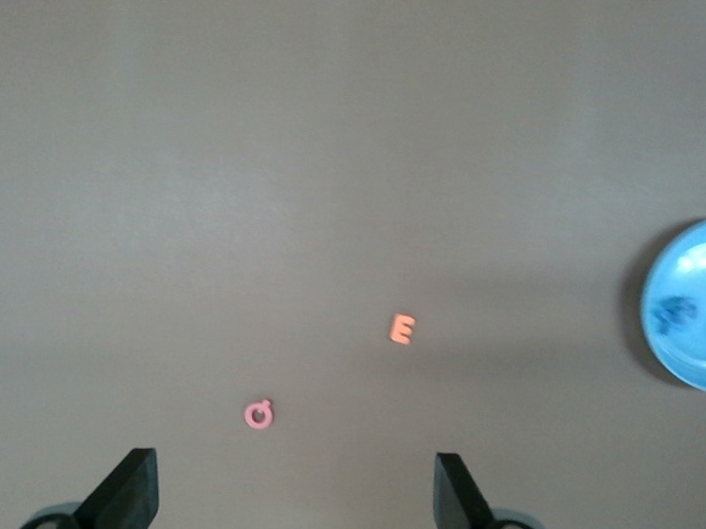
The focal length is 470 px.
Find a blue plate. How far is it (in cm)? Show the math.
Location: (678, 286)
Endpoints: (676, 238), (676, 376)
Apparent span = 376 - 238 = 138 px
Actual span: about 14.9 cm
Distance = focal length * actual span / apparent span = 470 * 14.9 / 138 = 50.7 cm
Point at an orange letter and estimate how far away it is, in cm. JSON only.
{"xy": [402, 331], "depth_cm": 54.1}
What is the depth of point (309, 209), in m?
0.53
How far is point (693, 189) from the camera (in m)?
0.51
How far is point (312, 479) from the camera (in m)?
0.57
